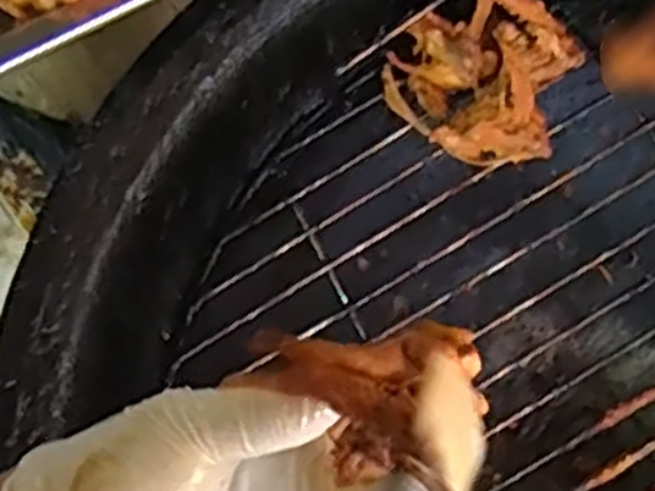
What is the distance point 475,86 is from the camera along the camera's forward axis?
0.571m

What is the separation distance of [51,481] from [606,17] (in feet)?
1.487

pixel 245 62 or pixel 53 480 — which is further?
pixel 245 62

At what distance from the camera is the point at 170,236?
0.571m

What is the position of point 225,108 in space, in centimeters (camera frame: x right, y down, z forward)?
(-6.1, -8.2, 55.9)

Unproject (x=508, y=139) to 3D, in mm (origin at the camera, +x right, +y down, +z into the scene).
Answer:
(109, -64, 553)

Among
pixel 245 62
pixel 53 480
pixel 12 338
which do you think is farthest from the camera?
pixel 245 62

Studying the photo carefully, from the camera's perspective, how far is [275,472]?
343 millimetres

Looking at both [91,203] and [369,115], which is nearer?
[91,203]

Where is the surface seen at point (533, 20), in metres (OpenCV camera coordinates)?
(0.122, -0.134, 0.542)

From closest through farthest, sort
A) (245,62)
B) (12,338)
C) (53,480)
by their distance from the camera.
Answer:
(53,480), (12,338), (245,62)

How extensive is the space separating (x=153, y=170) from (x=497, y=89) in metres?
0.211

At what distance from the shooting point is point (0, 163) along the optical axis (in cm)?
95.7

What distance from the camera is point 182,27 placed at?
1.741 ft

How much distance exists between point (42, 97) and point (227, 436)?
679 mm

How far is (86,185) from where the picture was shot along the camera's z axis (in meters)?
0.518

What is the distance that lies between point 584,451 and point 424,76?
0.241 m

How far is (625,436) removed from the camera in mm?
527

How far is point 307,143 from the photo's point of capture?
23.49 inches

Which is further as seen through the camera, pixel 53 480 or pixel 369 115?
pixel 369 115

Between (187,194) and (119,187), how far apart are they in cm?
5.0

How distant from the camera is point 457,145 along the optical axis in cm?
56.8

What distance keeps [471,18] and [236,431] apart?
343 millimetres
